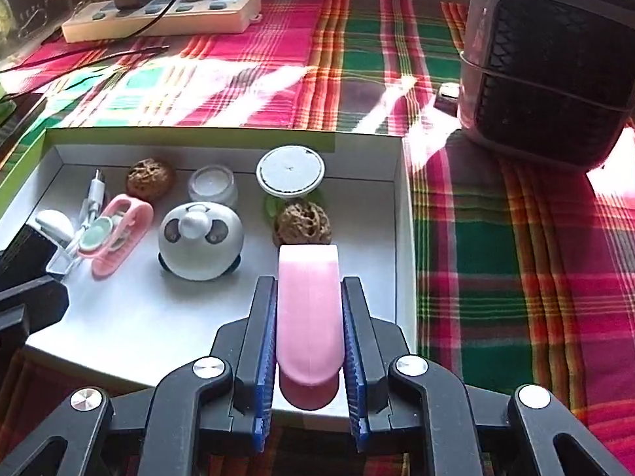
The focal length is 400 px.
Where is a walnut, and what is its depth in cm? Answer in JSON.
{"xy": [152, 178], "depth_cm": 21.5}
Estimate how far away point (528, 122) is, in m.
0.214
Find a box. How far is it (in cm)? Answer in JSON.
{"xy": [134, 326], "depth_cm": 17.7}
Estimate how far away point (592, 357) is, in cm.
14.9
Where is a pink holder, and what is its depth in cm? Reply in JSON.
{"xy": [308, 270], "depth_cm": 11.1}
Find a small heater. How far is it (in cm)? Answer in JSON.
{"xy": [559, 37], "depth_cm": 17.5}
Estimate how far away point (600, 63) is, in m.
0.170
